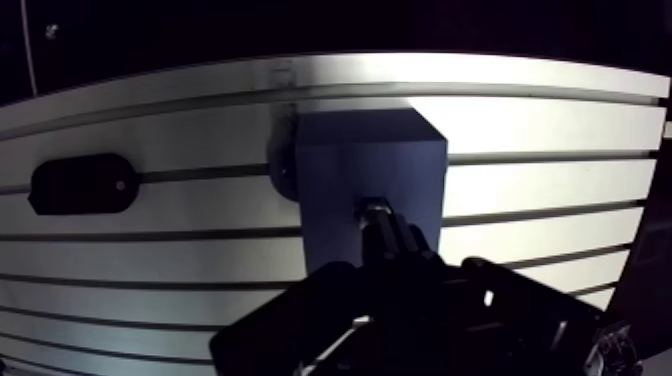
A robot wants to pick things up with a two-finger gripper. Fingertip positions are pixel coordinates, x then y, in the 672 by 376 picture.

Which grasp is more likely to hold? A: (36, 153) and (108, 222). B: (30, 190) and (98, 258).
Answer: A

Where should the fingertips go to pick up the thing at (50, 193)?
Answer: [[73, 142], [85, 224]]

